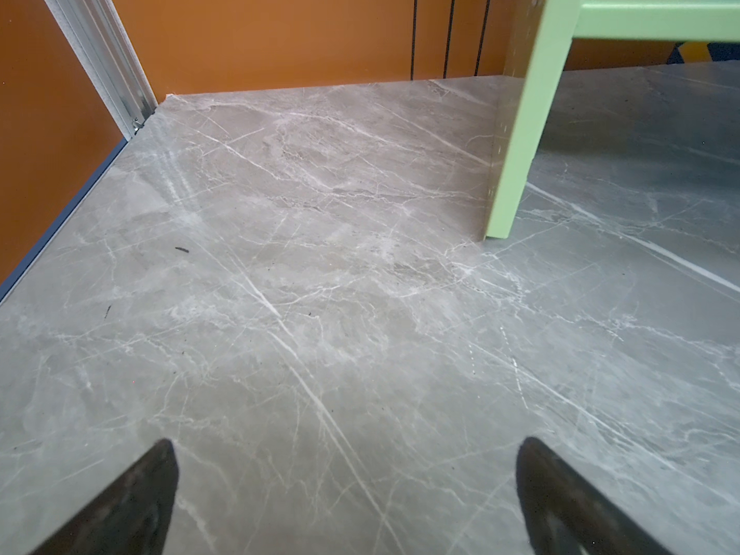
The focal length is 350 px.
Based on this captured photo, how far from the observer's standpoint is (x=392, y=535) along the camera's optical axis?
14.3 cm

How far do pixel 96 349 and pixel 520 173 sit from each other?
252mm

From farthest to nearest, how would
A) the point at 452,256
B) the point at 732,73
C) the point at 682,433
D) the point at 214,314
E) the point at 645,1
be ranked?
the point at 732,73
the point at 452,256
the point at 214,314
the point at 682,433
the point at 645,1

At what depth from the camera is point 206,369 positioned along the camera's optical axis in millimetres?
186

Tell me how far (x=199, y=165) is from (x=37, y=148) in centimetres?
14.9

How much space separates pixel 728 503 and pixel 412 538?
122 millimetres

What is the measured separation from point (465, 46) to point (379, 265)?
0.960 ft

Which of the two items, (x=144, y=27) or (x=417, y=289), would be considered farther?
(x=144, y=27)

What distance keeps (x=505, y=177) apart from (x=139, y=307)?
22.7 centimetres

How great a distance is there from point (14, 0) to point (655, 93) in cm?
58.4

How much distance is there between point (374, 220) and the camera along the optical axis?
9.81 inches

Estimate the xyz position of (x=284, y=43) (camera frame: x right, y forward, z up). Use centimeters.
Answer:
(-9.7, 37.6, 24.6)

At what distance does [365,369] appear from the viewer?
183 millimetres

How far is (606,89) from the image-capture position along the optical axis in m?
0.345

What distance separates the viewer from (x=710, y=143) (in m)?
0.286

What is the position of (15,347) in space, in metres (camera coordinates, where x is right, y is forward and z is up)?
(-0.212, 0.197, -0.039)

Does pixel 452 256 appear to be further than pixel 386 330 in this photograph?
Yes

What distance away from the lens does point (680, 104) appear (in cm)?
32.3

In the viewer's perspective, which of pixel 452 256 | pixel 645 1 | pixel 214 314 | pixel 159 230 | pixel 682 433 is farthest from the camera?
pixel 159 230

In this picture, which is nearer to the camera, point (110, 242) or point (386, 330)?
point (386, 330)

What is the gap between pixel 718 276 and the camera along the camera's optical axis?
211 mm

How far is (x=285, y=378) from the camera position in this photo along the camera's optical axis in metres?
0.182

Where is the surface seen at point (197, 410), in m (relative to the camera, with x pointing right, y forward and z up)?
(-0.087, 0.174, -0.062)
